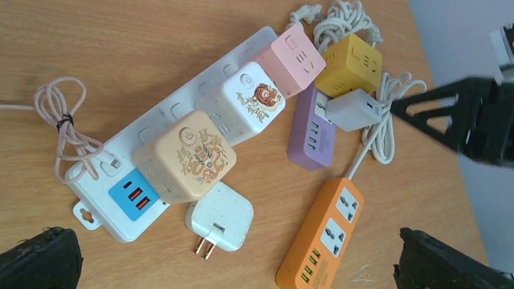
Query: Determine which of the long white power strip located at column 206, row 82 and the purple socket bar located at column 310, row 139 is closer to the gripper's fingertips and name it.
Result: the long white power strip
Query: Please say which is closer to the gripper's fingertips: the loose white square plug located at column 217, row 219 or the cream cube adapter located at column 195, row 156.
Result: the cream cube adapter
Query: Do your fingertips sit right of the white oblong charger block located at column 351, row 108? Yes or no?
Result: no
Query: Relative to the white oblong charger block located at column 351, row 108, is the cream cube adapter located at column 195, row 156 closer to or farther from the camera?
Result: closer
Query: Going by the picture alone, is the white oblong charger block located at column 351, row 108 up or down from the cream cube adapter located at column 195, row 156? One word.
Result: up
